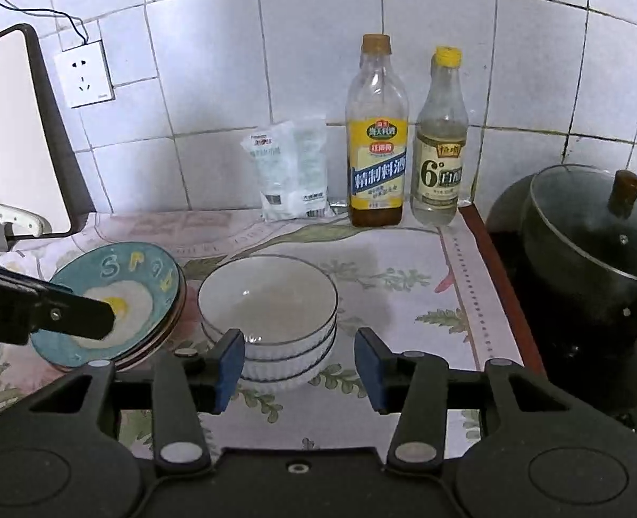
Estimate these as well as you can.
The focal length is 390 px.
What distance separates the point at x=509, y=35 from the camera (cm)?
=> 41.5 centimetres, roughly.
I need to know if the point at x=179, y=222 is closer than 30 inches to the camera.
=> yes
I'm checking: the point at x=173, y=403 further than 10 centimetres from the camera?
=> no
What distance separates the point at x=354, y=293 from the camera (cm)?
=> That's 45.5 centimetres.
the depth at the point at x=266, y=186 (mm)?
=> 524 millimetres from the camera.
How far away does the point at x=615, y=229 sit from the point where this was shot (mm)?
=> I'd say 351 millimetres.
